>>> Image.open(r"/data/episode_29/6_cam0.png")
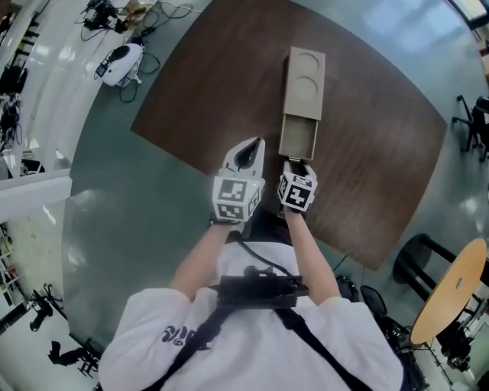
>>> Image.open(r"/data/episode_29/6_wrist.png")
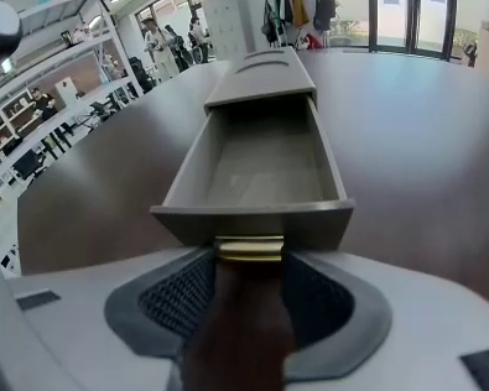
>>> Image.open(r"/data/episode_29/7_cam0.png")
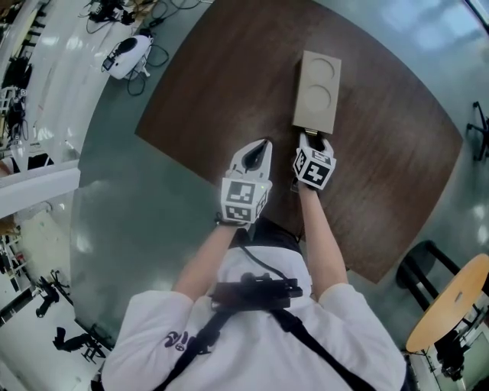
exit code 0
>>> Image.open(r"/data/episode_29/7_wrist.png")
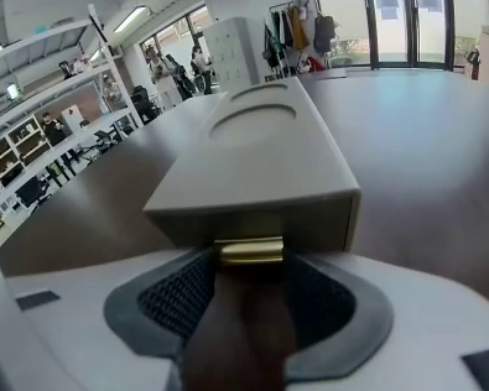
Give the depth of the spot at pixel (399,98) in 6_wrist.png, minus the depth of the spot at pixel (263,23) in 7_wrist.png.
-2.52 metres.
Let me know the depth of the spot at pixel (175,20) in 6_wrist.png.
3.53 metres.
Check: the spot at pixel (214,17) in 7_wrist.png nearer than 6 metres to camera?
Yes.
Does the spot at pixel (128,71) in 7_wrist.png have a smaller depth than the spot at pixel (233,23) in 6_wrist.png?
No.
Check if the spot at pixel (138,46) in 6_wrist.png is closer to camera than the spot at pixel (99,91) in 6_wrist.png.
No.
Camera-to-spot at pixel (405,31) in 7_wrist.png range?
1.88 metres.
